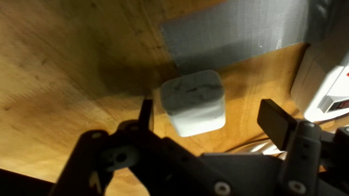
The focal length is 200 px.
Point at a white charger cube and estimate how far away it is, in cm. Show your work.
Location: (194, 108)
Endpoints: (166, 112), (224, 96)
Size in pixels = sqrt((224 - 166)**2 + (112 - 96)**2) = 60 px
Actual size ~ 3.8 cm
Distance = focal length * actual size / size in pixels = 200 * 3.8 / 60 = 12.7 cm
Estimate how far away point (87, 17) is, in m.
0.096
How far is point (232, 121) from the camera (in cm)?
20.8
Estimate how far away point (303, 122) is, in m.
0.123
